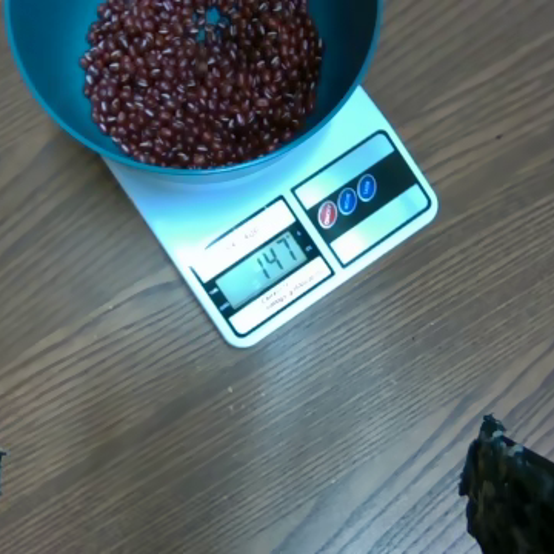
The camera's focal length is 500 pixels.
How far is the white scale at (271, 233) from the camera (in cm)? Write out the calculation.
True size ≈ 15.2 cm
Edge pixels: (172, 258), (384, 116)
Size in the image = √((384 − 172)² + (258 − 116)²) = 255 px
Distance from the camera = focal length × true size ÷ size in the image = 500 × 15.2 ÷ 255 = 29.8 cm
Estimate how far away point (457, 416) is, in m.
0.298
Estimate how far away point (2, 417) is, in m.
0.294
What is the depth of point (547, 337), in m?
0.304
